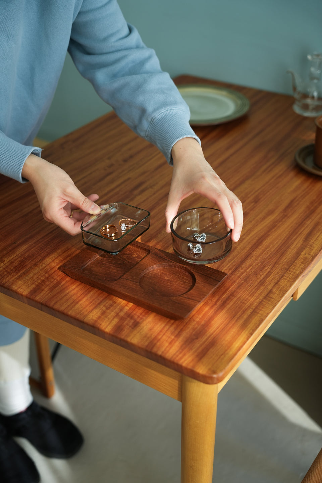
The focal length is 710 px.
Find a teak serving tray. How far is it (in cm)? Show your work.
Location: (146, 277)
Endpoints: (62, 264), (213, 289)
Span in pixels = √((213 − 62)² + (289 − 264)²) = 153 px
Actual span ≈ 21.4 cm
Depth = focal length × actual span ÷ span in pixels = 710 × 21.4 ÷ 153 = 99.3 cm
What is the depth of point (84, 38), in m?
1.226
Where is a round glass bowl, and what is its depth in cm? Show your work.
Location: (201, 235)
Endpoints: (170, 224), (231, 247)
Span in pixels = √((231 − 170)² + (247 − 224)²) = 65 px
Actual span ≈ 9.6 cm
Depth = focal length × actual span ÷ span in pixels = 710 × 9.6 ÷ 65 = 104.9 cm
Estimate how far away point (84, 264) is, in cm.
101.1
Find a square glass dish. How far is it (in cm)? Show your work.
Location: (114, 227)
Endpoints: (82, 236), (149, 215)
Span in pixels = √((149 − 82)² + (236 − 215)²) = 70 px
Actual span ≈ 10.4 cm
Depth = focal length × actual span ÷ span in pixels = 710 × 10.4 ÷ 70 = 105.5 cm
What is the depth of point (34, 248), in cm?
107.4
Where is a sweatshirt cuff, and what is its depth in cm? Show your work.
Location: (169, 130)
Endpoints: (157, 147), (184, 111)
Span in pixels = √((184 − 157)² + (147 − 111)²) = 45 px
Actual span ≈ 7.3 cm
Depth = focal length × actual span ÷ span in pixels = 710 × 7.3 ÷ 45 = 115.2 cm
